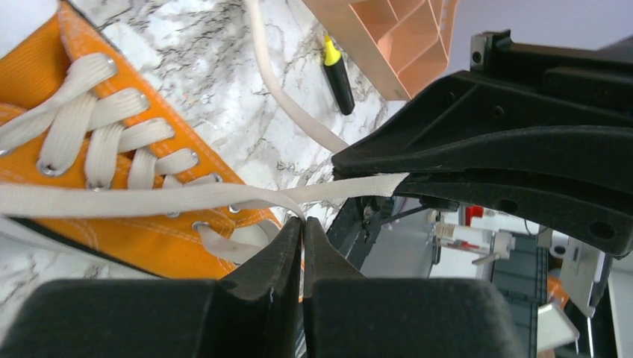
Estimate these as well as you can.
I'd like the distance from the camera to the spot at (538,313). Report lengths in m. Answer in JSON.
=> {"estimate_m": 2.139}
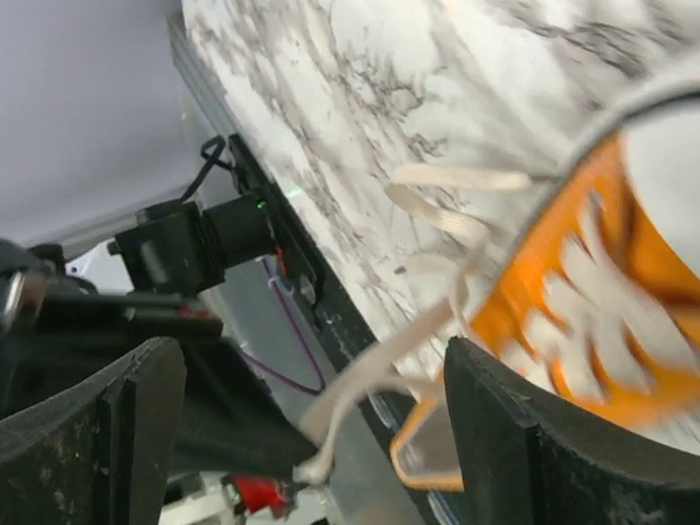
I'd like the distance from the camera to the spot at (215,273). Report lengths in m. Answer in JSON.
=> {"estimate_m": 0.545}
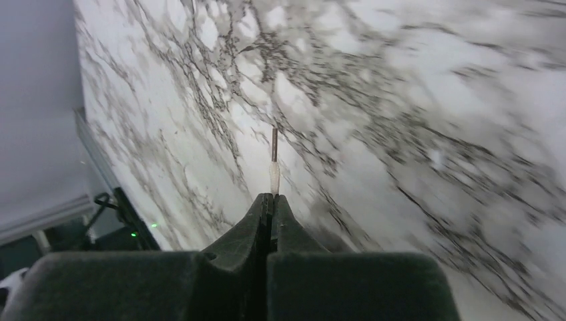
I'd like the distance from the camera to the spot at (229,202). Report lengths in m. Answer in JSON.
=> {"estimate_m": 0.259}
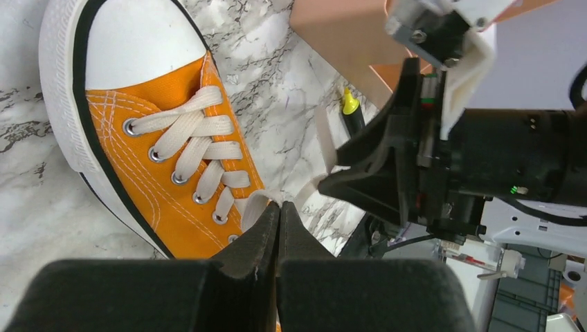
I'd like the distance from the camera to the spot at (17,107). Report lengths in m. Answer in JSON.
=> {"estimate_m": 0.136}
